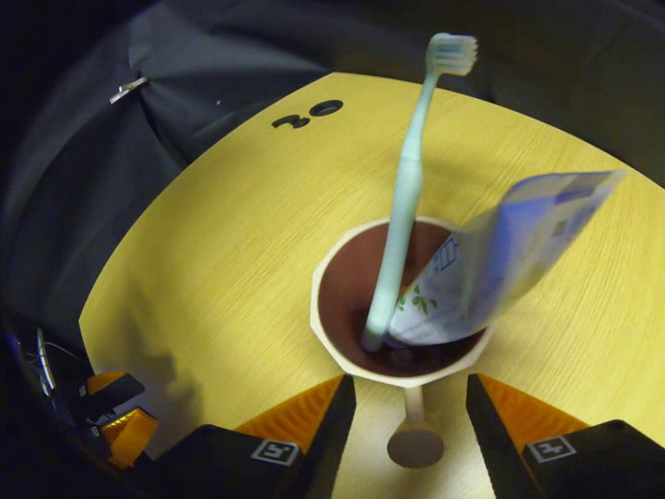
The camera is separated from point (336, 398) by 114 millimeters.
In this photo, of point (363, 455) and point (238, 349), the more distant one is point (238, 349).
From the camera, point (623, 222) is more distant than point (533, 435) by 104 millimeters.
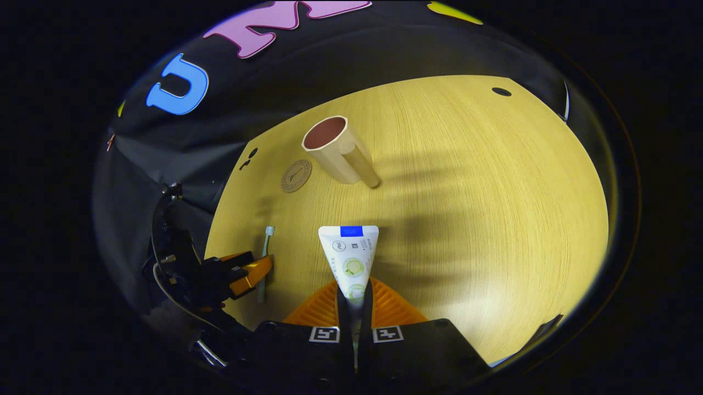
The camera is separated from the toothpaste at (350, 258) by 112 millimeters.
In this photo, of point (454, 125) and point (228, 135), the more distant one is point (228, 135).
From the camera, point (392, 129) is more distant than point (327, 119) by 59 millimeters.
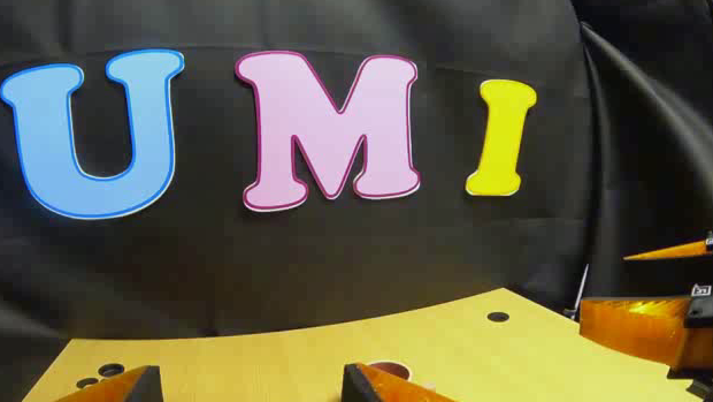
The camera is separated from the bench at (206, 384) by 528 millimeters.
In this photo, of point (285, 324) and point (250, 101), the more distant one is point (285, 324).
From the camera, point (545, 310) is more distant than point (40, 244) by 317 millimeters.
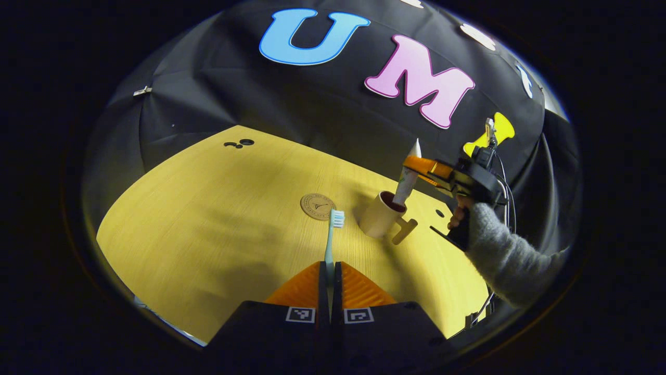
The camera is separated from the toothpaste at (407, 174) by 326 millimeters.
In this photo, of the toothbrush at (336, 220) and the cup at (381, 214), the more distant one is the cup.
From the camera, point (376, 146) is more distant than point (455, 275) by 253 millimeters.
